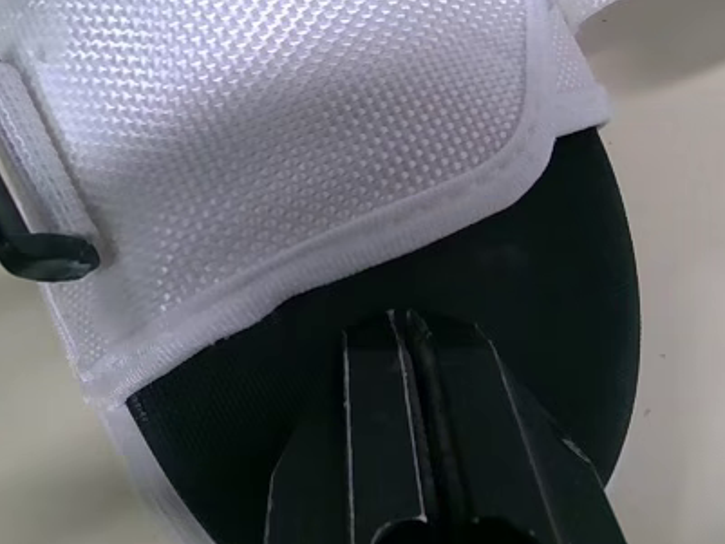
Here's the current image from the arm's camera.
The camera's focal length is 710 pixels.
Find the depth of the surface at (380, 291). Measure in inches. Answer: About 3.9 in.
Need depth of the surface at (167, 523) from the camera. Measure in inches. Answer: About 4.2 in.
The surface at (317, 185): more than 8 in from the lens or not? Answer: No.
